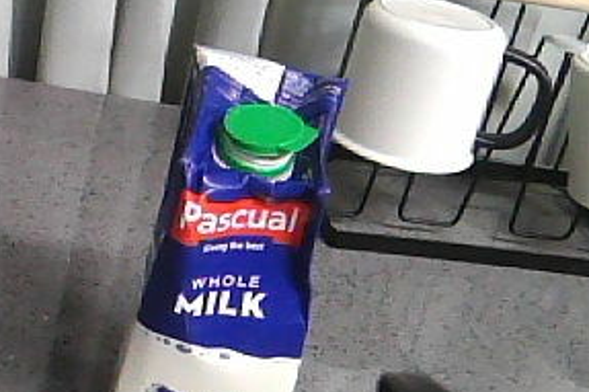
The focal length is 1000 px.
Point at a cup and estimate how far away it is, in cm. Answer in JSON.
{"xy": [427, 58], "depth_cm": 59.5}
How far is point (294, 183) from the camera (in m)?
0.370
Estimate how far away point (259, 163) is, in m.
0.371
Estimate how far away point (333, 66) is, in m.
0.797
